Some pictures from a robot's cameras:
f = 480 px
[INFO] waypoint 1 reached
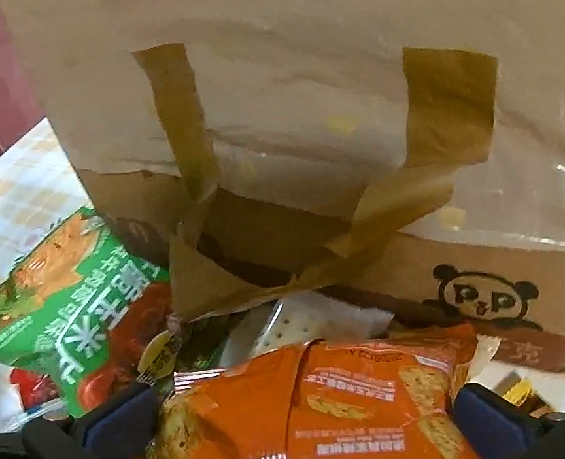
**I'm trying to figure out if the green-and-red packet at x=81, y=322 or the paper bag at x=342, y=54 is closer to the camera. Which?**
The paper bag

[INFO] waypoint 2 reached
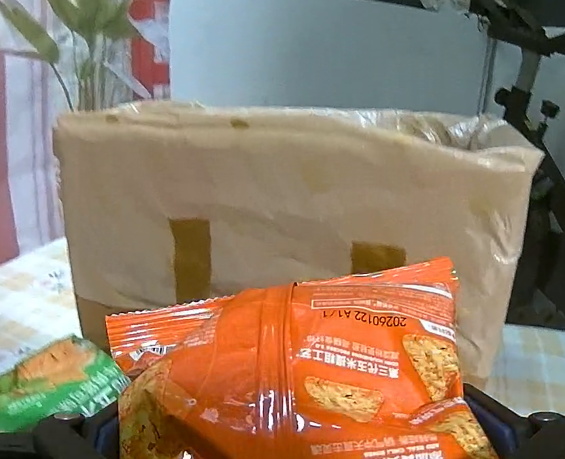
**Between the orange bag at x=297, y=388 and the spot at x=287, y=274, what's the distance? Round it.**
18 cm

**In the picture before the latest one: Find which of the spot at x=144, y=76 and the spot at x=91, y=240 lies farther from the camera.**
The spot at x=91, y=240

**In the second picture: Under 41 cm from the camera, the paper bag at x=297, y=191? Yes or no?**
Yes

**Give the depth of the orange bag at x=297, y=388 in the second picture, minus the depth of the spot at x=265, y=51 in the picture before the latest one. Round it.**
-7 cm

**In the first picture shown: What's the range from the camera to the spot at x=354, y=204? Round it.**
18 cm

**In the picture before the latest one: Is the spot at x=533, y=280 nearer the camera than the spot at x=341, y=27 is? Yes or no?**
No

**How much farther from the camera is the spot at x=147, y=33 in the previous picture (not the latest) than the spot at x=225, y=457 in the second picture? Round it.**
9 cm

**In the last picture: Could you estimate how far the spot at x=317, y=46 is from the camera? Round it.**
136 cm

